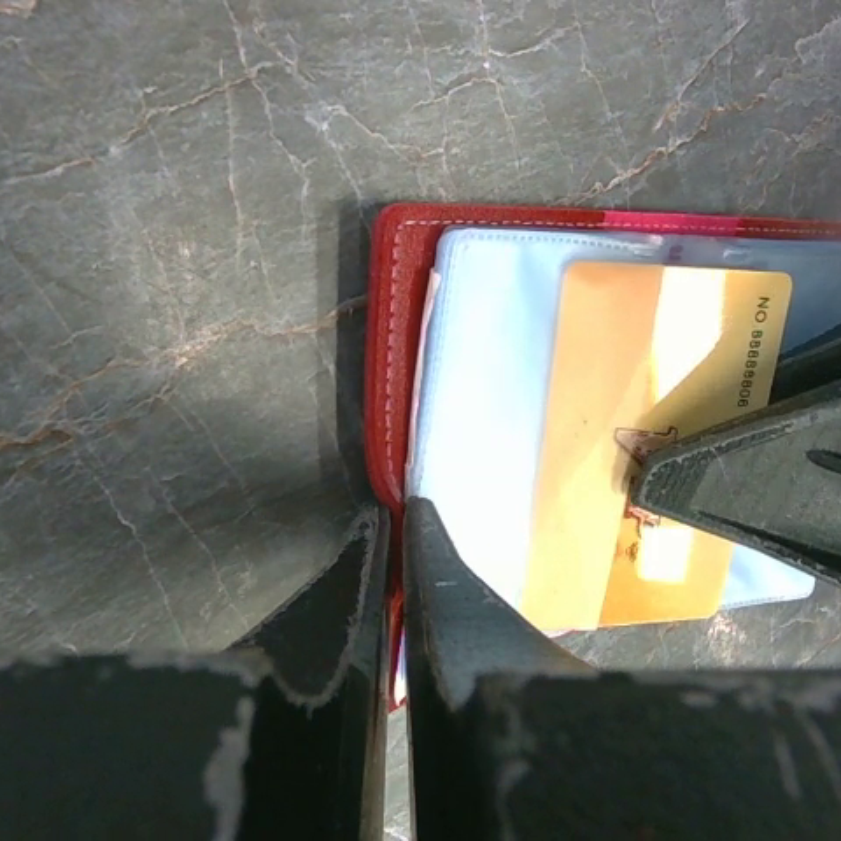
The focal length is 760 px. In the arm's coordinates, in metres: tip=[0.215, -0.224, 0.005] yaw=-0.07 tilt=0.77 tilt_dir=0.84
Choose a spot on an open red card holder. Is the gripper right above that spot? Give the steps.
Open red card holder: at (398, 281)
Spot straight below the gripper: (383, 509)
Offset right in the picture: about 0.001 m
Offset up in the picture: about 0.046 m
Picture right, in the arm's axes = (cos(yaw), sin(yaw)) = (cos(-0.07), sin(-0.07)) = (0.998, -0.070)
Picture up, in the arm's axes = (-sin(yaw), cos(yaw)) = (0.070, 0.998)
Move = offset right * picture right + offset up * picture up = 0.001 * (0.998, -0.070) + 0.046 * (0.070, 0.998) = (0.004, 0.046) m
New position = tip + move = (0.215, -0.224) + (0.004, 0.046) = (0.219, -0.178) m
Length of the move = sqrt(0.004^2 + 0.046^2) = 0.046 m
Lined up (within 0.02 m)? 0.046 >= 0.02, so no
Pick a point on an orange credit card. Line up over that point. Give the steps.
Orange credit card: at (596, 403)
Spot straight below the gripper: (383, 509)
Offset right in the picture: about 0.048 m
Offset up in the picture: about 0.017 m
Picture right, in the arm's axes = (cos(yaw), sin(yaw)) = (cos(-0.07), sin(-0.07)) = (0.998, -0.070)
Picture up, in the arm's axes = (-sin(yaw), cos(yaw)) = (0.070, 0.998)
Move = offset right * picture right + offset up * picture up = 0.048 * (0.998, -0.070) + 0.017 * (0.070, 0.998) = (0.049, 0.014) m
New position = tip + move = (0.215, -0.224) + (0.049, 0.014) = (0.264, -0.210) m
Length of the move = sqrt(0.049^2 + 0.014^2) = 0.051 m
Lined up to begin with (within 0.02 m)? 0.051 >= 0.02, so no
